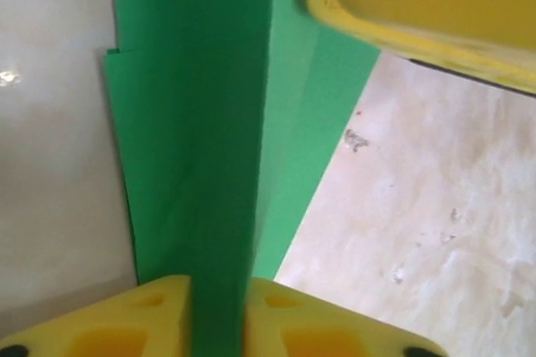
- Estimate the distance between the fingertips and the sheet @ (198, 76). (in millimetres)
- 45mm
